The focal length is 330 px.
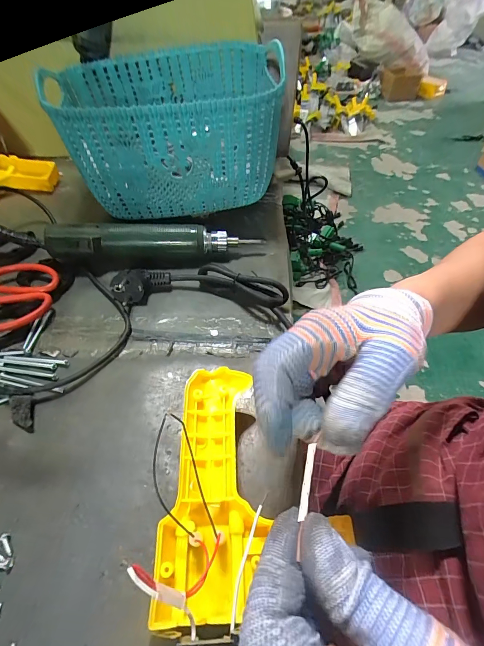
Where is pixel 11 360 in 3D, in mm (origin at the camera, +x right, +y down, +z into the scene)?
(-216, 35, 306)

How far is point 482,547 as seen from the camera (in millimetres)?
190

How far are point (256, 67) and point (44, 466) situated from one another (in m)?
0.553

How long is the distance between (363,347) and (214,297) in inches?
8.66

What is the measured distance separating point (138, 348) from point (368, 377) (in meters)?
0.227

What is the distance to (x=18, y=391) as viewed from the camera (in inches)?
10.91

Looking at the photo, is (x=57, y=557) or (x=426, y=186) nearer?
(x=57, y=557)

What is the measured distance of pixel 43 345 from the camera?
0.318 meters

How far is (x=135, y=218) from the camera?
1.486 feet

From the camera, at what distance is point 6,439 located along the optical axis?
0.260 metres

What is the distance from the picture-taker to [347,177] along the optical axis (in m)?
2.117

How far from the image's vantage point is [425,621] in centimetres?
11.5

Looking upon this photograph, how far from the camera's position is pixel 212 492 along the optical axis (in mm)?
216

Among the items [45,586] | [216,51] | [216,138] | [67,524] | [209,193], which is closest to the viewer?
[45,586]

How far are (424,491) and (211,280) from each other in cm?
27.6

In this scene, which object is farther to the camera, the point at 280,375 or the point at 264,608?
the point at 280,375

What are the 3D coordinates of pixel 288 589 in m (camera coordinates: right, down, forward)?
(0.017, 0.099, 0.121)

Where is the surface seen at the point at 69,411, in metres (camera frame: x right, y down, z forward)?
(-0.145, 0.074, 0.273)

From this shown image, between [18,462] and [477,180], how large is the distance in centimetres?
276.4

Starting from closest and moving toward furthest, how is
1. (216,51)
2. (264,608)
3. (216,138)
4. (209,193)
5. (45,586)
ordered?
(264,608) → (45,586) → (216,138) → (209,193) → (216,51)

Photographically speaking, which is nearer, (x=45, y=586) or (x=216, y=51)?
(x=45, y=586)

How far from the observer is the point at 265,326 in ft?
1.116

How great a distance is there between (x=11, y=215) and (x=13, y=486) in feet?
1.228
